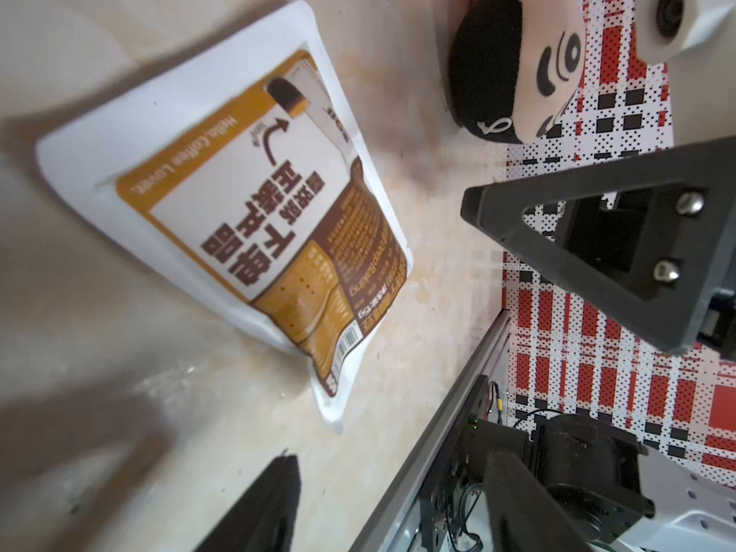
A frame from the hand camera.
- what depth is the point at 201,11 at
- 0.101 meters.
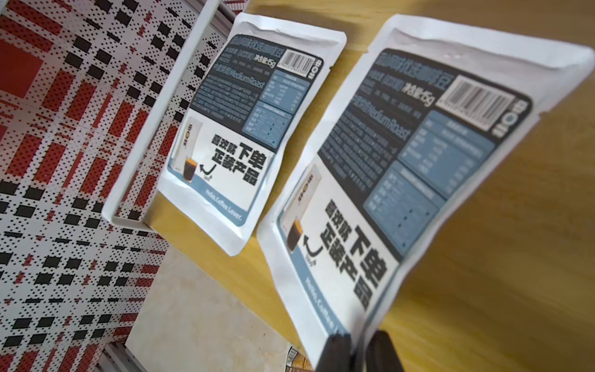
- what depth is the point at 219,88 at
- 0.200 meters.
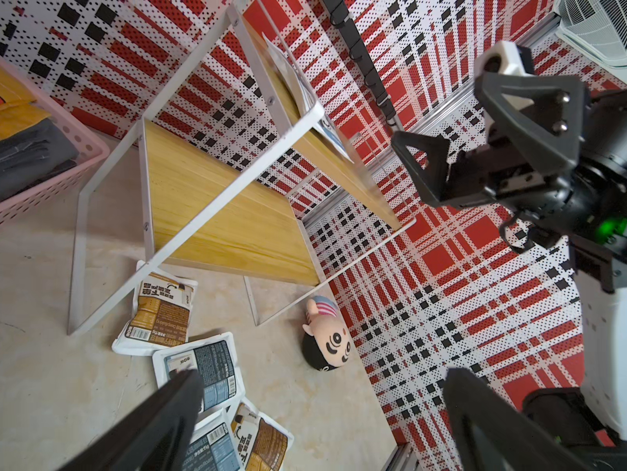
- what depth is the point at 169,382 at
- 0.087 meters.
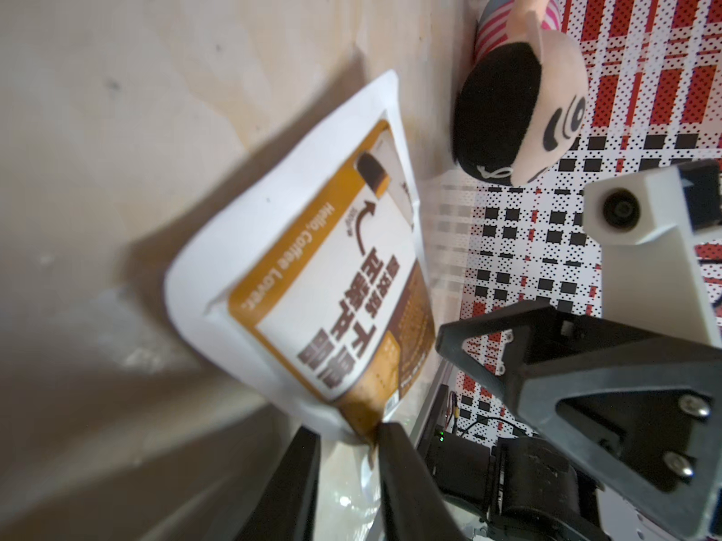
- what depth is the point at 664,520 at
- 0.118 meters.
